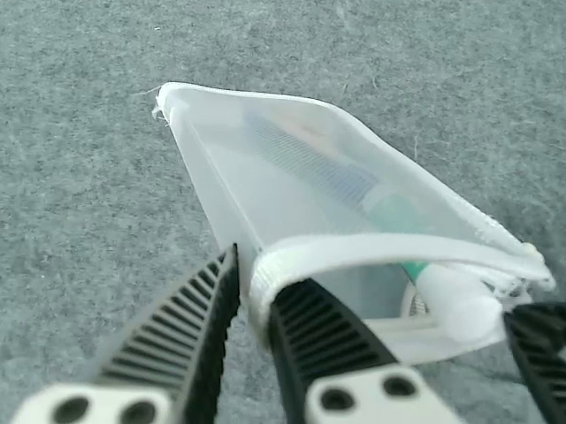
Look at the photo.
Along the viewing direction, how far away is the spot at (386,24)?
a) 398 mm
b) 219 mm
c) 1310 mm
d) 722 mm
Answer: a
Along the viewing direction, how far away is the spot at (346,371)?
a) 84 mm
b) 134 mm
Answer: a
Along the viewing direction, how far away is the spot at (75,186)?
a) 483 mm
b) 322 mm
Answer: b
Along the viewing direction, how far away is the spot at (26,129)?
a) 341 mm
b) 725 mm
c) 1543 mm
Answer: a
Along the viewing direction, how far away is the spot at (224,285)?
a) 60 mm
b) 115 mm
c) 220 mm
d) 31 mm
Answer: b
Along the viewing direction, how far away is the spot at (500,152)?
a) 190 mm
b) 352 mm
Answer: b
